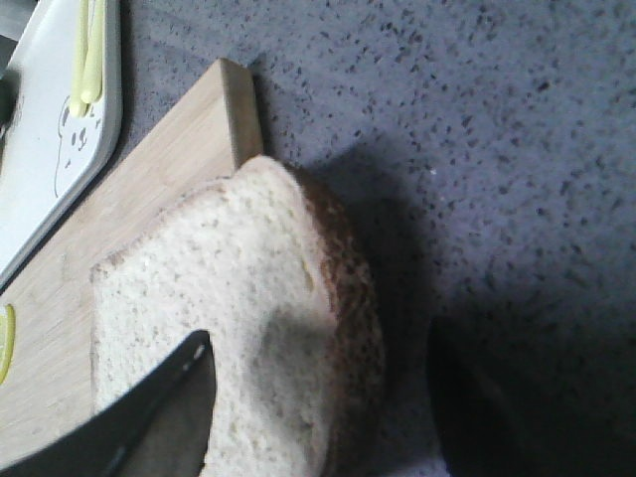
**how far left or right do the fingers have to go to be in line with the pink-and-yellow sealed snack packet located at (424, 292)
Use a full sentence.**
I'd need a view that shows the pink-and-yellow sealed snack packet, and this one doesn't.

